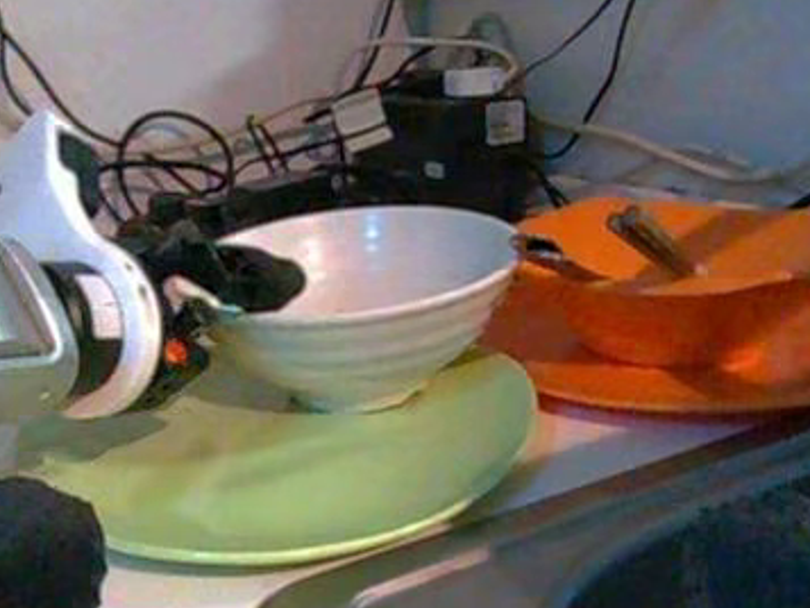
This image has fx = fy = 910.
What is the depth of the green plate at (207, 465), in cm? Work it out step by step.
Actual span: about 20.3 cm
Opposite edges: (29, 473), (518, 452)
Apparent span = sqrt((518 - 29)^2 + (473 - 452)^2) = 489 px
Depth = focal length * actual span / apparent span = 910 * 20.3 / 489 = 37.8 cm
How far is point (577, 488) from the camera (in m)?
0.352
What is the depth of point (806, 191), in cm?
56.0
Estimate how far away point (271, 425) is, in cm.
41.0
